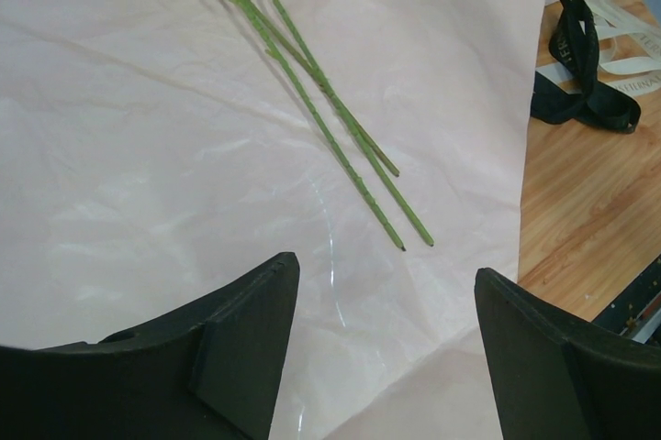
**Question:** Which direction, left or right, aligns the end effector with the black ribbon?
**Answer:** Right

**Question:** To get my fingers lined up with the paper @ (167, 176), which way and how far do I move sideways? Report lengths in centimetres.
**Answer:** 14.9 cm left

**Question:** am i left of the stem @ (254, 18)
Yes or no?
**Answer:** No

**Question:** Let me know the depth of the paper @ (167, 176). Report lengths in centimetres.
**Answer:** 26.8 cm

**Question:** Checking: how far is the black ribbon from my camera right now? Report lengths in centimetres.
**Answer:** 41.7 cm

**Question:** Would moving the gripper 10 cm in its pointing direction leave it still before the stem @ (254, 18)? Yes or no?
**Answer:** Yes

